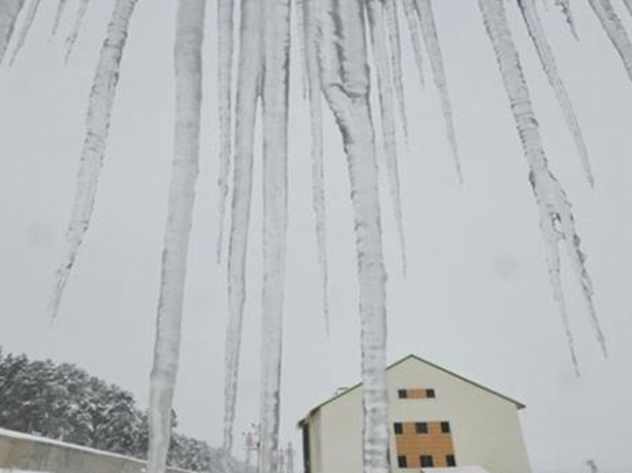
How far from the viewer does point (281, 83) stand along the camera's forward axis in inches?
47.9

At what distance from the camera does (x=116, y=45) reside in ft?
3.72

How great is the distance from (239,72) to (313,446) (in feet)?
101

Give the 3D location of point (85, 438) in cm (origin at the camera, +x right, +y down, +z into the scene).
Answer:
(-2126, 1849, 4208)

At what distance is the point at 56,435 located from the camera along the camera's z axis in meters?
40.3

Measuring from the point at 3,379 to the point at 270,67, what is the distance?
5218 cm

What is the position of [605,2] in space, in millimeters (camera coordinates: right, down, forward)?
(673, -552, 1161)

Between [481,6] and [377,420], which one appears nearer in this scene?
[377,420]

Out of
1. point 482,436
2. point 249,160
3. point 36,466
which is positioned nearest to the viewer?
point 249,160

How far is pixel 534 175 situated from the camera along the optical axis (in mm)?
1131

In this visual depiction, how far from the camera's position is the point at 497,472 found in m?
26.2

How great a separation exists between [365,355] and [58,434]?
4903 cm

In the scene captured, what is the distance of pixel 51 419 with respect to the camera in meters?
40.2

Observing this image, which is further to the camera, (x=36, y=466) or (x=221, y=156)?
(x=36, y=466)

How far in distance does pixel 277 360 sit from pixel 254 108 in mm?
637

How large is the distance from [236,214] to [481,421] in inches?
1158

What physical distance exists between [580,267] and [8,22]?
1.38m

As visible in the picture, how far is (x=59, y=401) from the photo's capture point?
136 feet

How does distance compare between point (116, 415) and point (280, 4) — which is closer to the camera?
point (280, 4)

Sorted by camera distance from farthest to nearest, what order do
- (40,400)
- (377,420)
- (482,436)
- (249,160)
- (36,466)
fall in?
1. (40,400)
2. (482,436)
3. (36,466)
4. (249,160)
5. (377,420)

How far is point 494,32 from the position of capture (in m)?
1.22

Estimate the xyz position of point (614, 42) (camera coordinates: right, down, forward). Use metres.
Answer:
(0.70, -0.46, 1.17)

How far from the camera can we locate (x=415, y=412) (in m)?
26.7
